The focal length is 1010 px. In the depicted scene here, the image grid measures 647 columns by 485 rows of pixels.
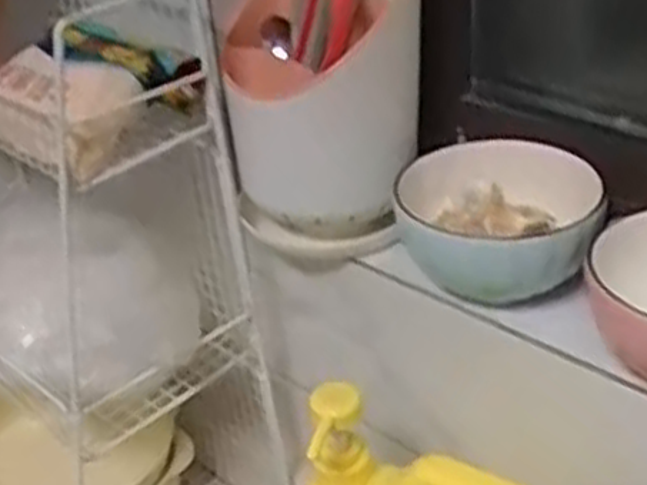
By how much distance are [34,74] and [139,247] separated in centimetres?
12.6

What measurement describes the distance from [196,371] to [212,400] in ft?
0.482

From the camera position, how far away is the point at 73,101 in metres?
0.548

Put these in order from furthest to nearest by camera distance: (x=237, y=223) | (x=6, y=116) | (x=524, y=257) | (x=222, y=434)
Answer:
(x=222, y=434), (x=237, y=223), (x=6, y=116), (x=524, y=257)

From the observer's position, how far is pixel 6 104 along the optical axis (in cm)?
57.9

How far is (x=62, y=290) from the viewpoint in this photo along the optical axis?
1.899 ft

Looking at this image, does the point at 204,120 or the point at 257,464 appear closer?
the point at 204,120

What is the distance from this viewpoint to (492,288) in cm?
52.7

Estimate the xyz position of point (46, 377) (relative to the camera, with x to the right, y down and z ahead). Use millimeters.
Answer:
(-166, 81, 617)

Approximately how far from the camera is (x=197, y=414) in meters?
0.801

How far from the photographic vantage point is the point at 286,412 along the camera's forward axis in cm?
73.4

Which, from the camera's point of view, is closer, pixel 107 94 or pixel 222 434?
pixel 107 94

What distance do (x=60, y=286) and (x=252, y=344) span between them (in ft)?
0.487

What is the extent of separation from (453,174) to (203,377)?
213 mm

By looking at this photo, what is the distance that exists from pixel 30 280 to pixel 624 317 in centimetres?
35.1

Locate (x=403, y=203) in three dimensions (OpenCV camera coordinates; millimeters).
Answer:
(45, -22, 571)

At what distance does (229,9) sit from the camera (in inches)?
24.22

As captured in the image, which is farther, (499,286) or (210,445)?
(210,445)

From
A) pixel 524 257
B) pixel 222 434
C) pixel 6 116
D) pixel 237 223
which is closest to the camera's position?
pixel 524 257

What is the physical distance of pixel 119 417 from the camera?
63.0cm

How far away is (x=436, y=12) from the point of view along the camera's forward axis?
590 mm

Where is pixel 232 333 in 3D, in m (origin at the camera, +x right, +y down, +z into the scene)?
(-0.059, 0.059, 0.666)

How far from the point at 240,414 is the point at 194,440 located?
0.042 metres
